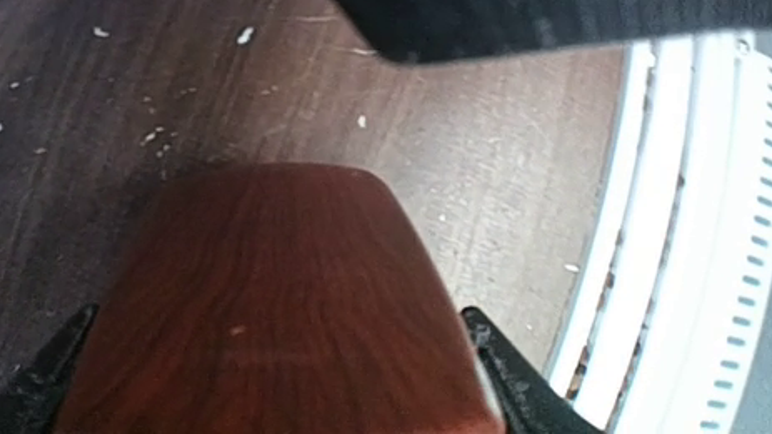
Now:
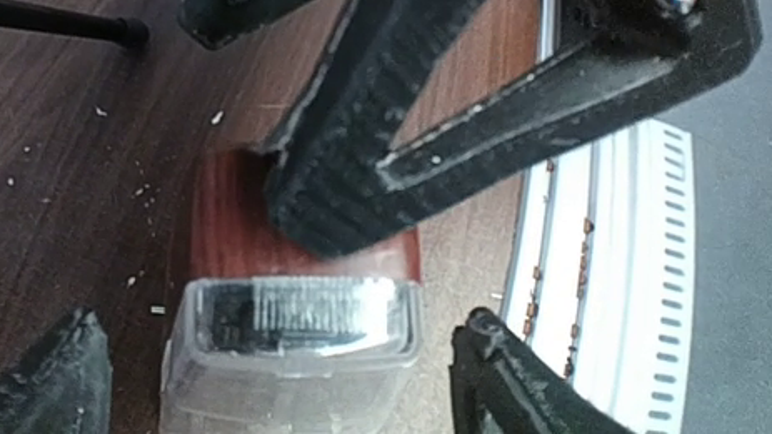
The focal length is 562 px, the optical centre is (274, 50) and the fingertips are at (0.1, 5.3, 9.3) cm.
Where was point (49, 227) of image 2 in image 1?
[46, 185]
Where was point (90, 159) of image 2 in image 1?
[91, 95]
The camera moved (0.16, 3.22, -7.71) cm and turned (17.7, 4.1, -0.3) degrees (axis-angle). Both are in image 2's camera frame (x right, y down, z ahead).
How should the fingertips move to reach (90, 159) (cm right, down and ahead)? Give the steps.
Same point in image 1: (91, 95)
Lens distortion: small
Corrected for the turn = (91, 95) rotated by (-17.7, -4.1, 0.3) degrees = (28, 283)
Disparity in y = 283 - 159 = 124 px
Pixels from centre = 283 - 50 = 233 px
Depth = (focal length · move down - pixels from centre · move ahead) / disparity = (562 · 3.22 - 233 · (-7.71)) / 124 = (1809.64 - (-1796.43)) / 124 = 3606.07 / 124 = 29.1 cm
Right of the camera ≈ -10.0 cm
Down from the camera ≈ 5.9 cm
From the fingertips = (right, down, depth) - fingertips = (-10.0, 5.9, 29.1) - (0.1, 5.3, 9.3) = (-10.1, 0.6, 19.8) cm
If I closed now, would that point be between the fingertips? no
